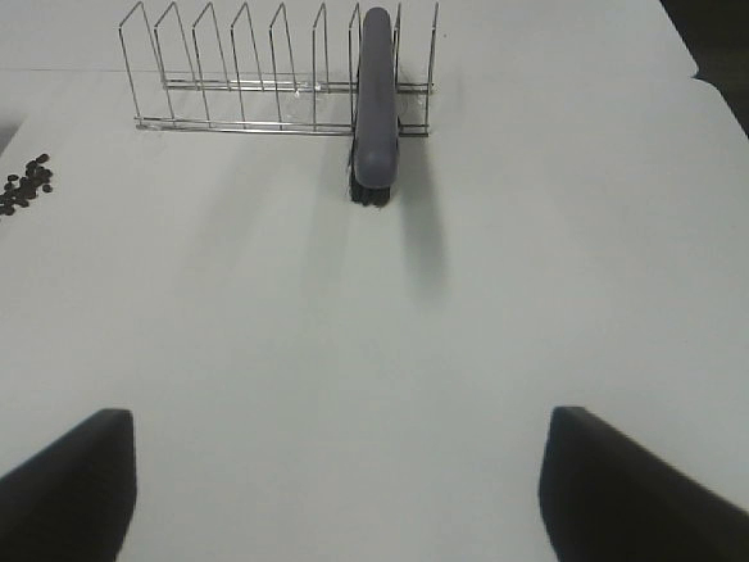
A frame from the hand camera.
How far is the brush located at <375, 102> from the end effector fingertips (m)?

0.414 metres

